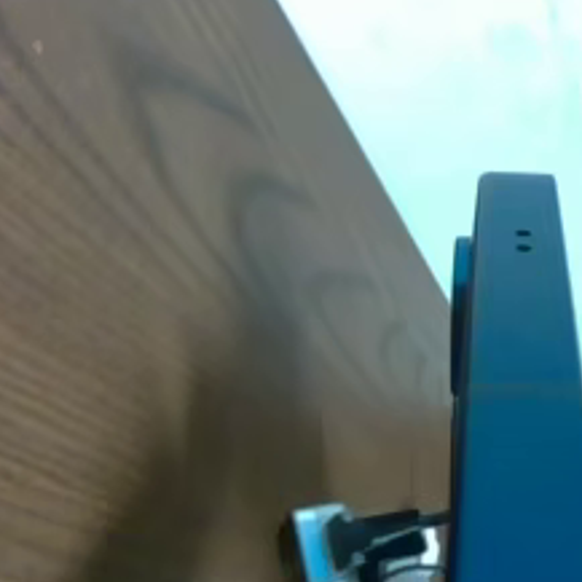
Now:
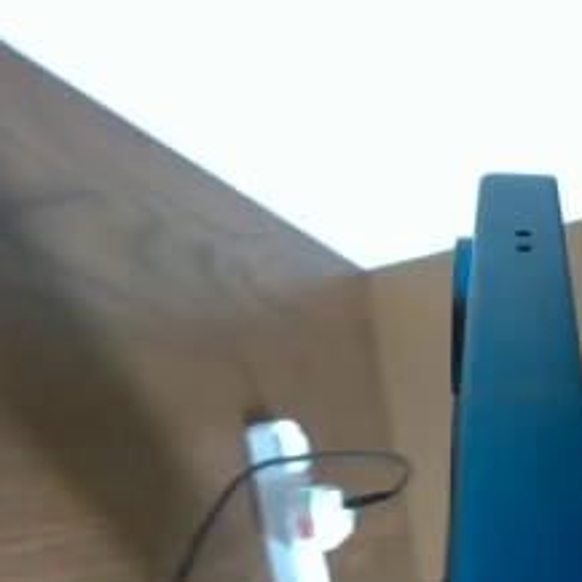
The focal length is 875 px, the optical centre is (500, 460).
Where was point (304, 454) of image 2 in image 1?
[431, 563]
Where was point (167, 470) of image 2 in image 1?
hidden
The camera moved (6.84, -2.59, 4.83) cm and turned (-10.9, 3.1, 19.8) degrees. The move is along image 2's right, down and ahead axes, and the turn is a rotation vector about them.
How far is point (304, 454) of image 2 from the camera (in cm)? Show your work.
Same point in image 1: (431, 563)
Lens distortion: small
Corrected for the turn = (431, 563) rotated by (10.9, -3.1, -19.8) degrees = (395, 425)
Parallax in x = 395 - 304 = 91 px
Pixels from centre = 395 - 500 = -105 px
Depth = (focal length * move right - pixels from centre * move ahead) / parallax = (875 * 6.84 - (-105) * 4.83) / 91 = (5985 - (-507.15)) / 91 = 6492.15 / 91 = 71.3 cm
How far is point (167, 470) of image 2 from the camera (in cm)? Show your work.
Same point in image 1: hidden, so can't triangulate
Depth by eye ~ 55.8 cm
